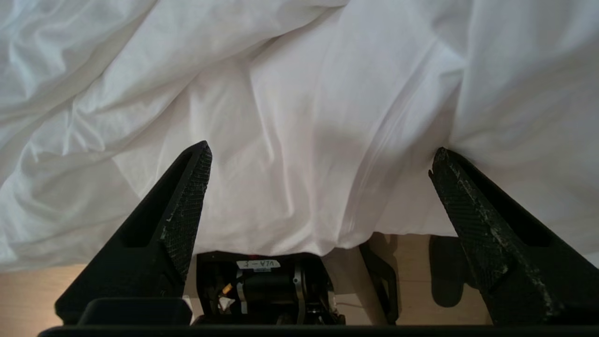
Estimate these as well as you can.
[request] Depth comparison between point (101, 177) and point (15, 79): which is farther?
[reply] Point (101, 177) is deeper.
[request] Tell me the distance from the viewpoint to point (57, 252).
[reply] Roughly 290 millimetres.
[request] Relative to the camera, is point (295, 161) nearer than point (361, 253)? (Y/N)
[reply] Y.
